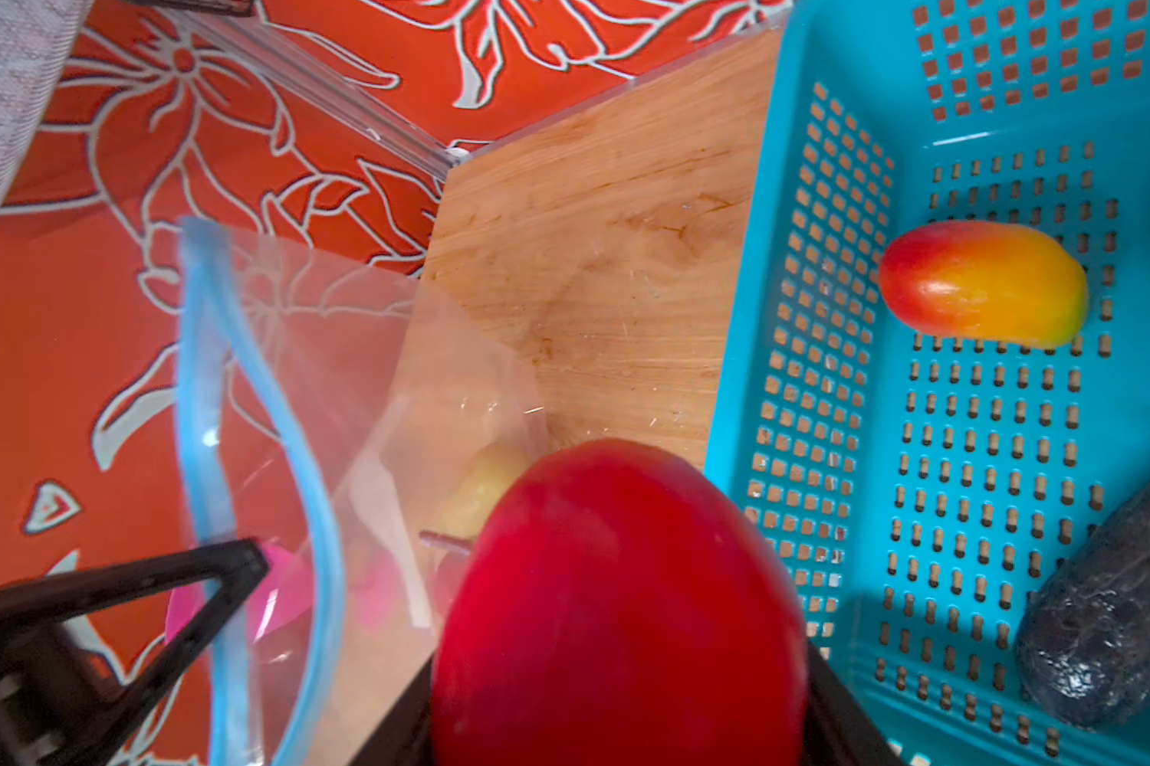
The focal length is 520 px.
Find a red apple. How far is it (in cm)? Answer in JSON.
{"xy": [619, 667], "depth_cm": 6.1}
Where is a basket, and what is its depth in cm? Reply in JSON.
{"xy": [1059, 73], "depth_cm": 24.1}
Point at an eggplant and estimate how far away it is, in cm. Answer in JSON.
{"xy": [1115, 616], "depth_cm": 17.6}
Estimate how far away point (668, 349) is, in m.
0.386
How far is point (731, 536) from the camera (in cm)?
7.5
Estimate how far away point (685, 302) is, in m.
0.387
